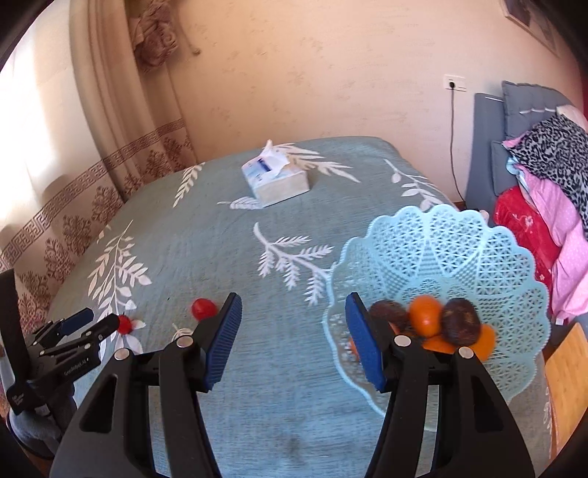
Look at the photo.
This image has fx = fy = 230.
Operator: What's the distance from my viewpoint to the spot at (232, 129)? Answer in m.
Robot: 1.041 metres
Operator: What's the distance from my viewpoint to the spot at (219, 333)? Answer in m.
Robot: 0.083 metres
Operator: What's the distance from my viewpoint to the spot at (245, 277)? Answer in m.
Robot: 0.277 metres
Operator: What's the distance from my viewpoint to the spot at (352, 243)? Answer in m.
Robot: 0.208 metres
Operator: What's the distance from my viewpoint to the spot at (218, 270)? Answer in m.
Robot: 0.294 metres
